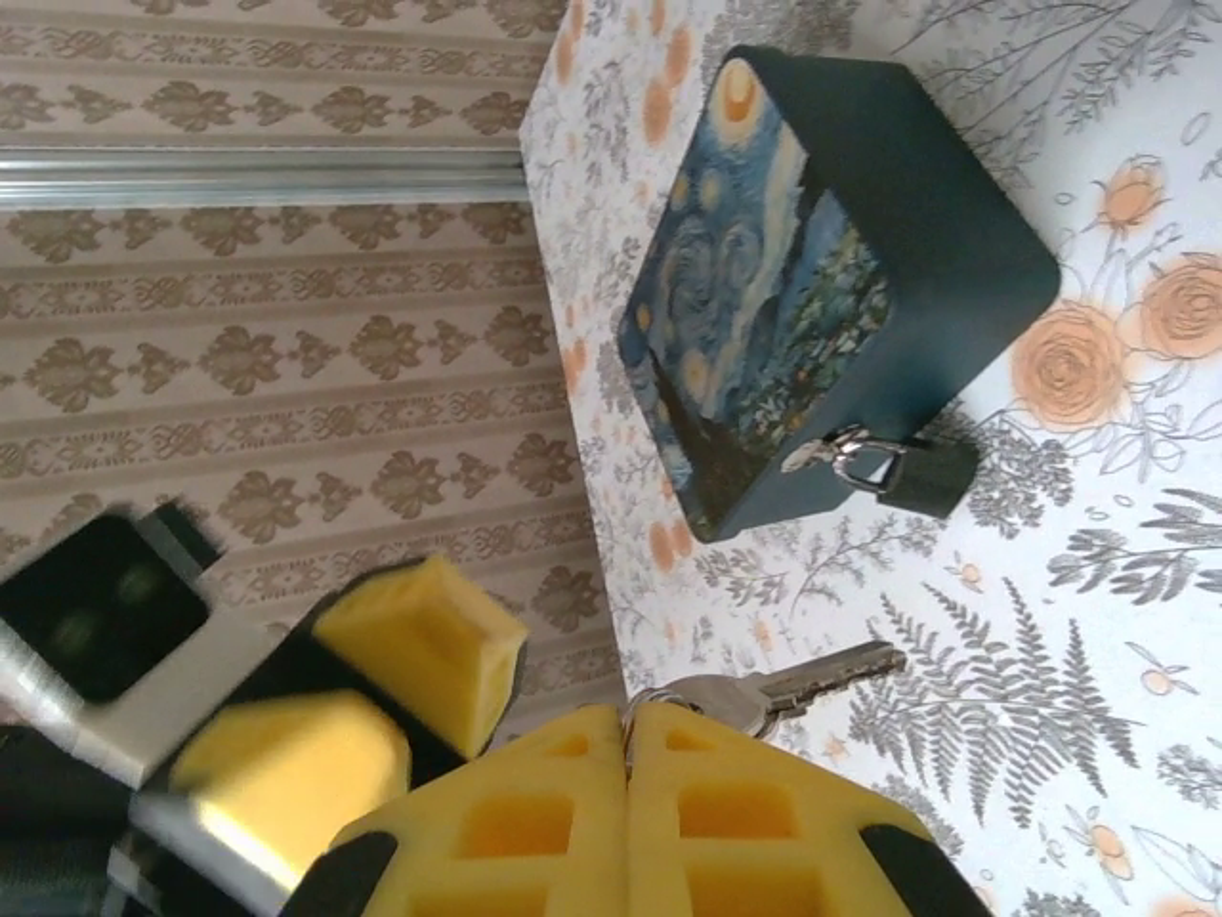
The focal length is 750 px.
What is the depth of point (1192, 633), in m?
0.221
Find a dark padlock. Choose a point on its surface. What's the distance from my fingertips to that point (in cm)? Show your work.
Where the fingertips would meet: pixel (626, 742), depth ≈ 9.3 cm
Dark padlock: pixel (927, 478), depth ≈ 28.3 cm
Forward = object depth - fingertip depth = 28.3 - 9.3 = 19.0 cm
Right of the fingertips ≈ 11.7 cm
Down from the fingertips ≈ -2.8 cm
Straight-line distance = sqrt(forward^2 + right^2 + down^2) = sqrt(19.0^2 + 11.7^2 + (-2.8)^2) = 22.5 cm
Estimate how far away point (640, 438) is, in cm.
58.0
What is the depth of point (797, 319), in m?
0.255
